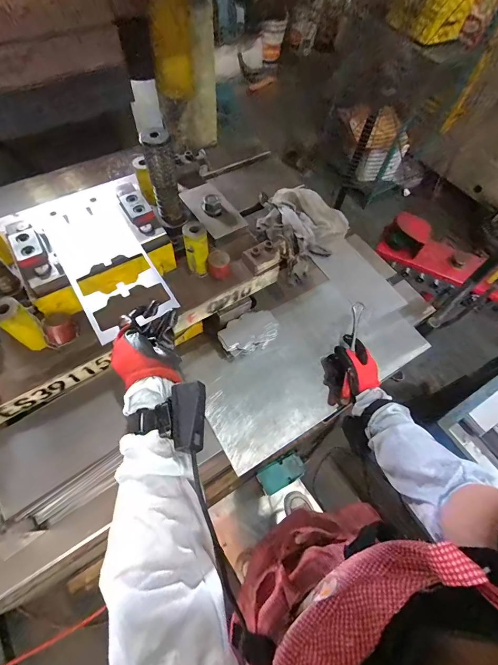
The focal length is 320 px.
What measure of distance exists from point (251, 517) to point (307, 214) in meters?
1.131

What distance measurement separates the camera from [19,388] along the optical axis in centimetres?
48.9

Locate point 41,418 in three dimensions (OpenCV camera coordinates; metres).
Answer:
(-0.331, 0.138, 0.507)

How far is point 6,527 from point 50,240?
1.382ft

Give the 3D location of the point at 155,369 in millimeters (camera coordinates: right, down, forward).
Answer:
(-110, 43, 370)

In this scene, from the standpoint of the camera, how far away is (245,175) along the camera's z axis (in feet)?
3.300

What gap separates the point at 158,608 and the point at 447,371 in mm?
2006

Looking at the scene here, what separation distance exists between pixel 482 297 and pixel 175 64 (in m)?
1.238

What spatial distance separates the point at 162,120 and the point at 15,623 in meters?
1.976

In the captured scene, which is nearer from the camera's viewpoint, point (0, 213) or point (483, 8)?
point (0, 213)

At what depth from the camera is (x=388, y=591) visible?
0.763 ft

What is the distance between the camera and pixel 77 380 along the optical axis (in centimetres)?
52.8

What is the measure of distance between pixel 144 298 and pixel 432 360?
72.56 inches

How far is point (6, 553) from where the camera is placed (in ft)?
1.605

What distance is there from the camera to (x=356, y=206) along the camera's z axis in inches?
102.18

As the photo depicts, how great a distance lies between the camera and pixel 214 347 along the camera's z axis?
2.237 ft

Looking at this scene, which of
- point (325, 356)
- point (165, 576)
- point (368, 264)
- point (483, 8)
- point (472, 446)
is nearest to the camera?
point (165, 576)

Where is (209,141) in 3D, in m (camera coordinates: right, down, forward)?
(-0.127, -0.609, 1.012)

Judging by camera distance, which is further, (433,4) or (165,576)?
(433,4)

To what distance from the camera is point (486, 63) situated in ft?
5.929

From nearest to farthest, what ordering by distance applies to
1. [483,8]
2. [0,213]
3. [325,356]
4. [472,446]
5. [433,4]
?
[325,356], [0,213], [472,446], [433,4], [483,8]

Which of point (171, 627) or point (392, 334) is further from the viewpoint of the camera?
point (392, 334)

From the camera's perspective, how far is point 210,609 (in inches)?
9.87
